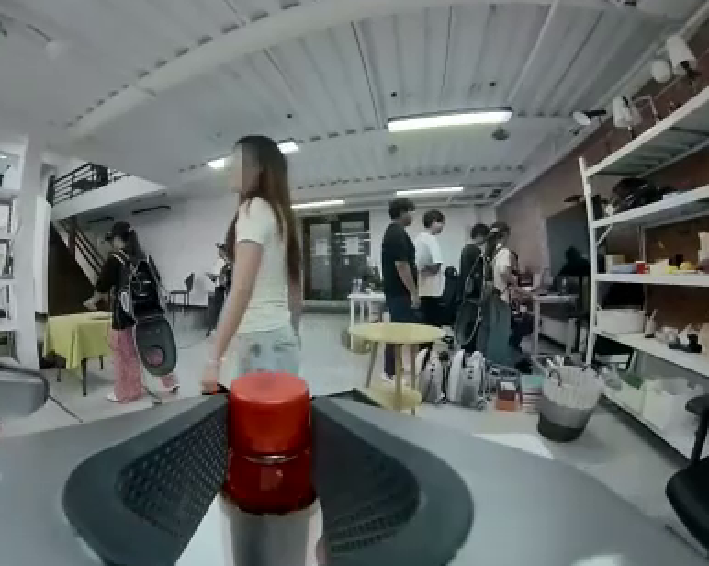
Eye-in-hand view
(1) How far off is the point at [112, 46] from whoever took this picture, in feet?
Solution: 3.8 ft
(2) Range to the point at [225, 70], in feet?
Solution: 6.1 ft
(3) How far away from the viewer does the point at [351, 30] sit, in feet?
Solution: 5.5 ft
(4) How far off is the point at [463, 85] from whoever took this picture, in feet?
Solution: 8.2 ft
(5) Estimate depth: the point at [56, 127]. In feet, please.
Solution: 5.7 ft
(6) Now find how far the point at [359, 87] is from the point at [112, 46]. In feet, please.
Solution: 7.4 ft
